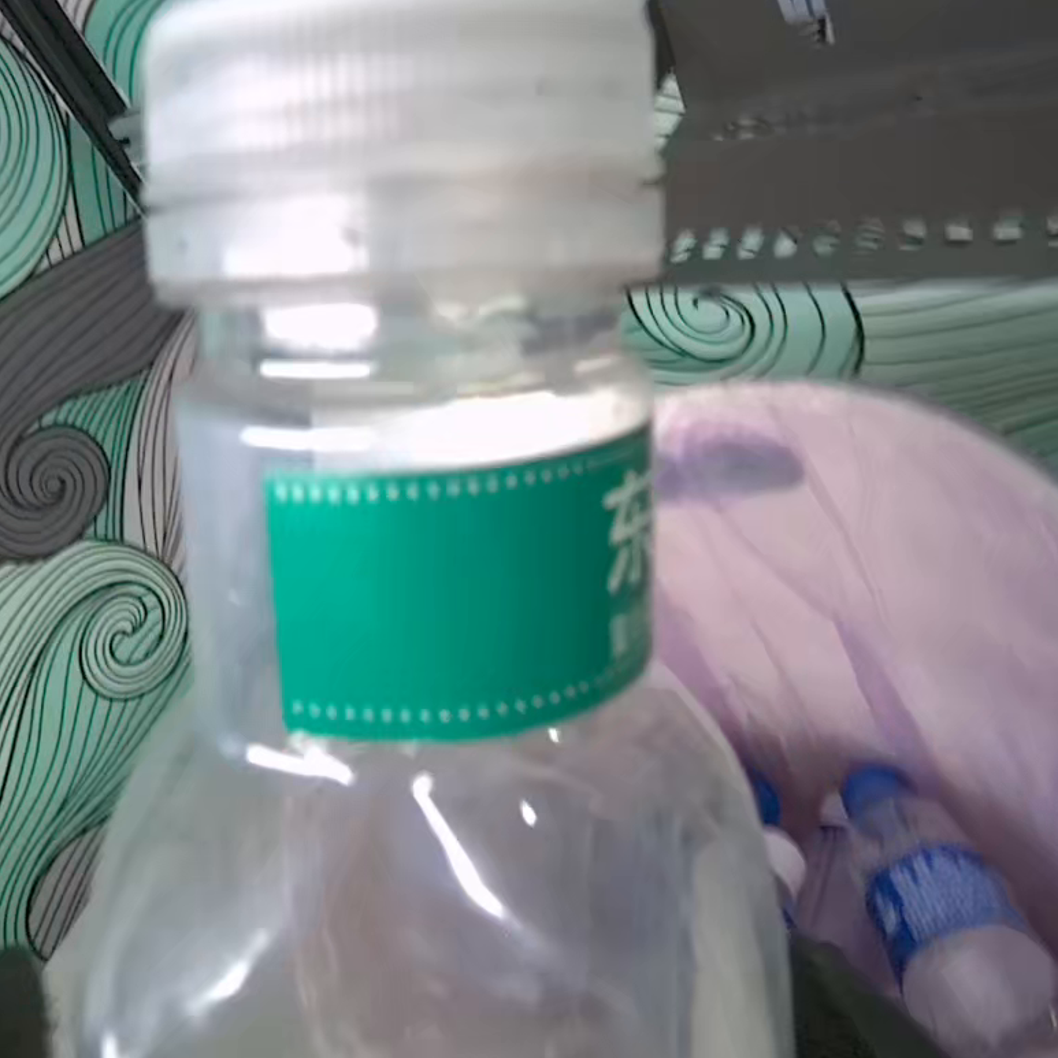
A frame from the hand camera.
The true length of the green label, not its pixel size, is 3.2 cm.
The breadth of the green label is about 2.1 cm.
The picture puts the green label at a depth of 7.4 cm.
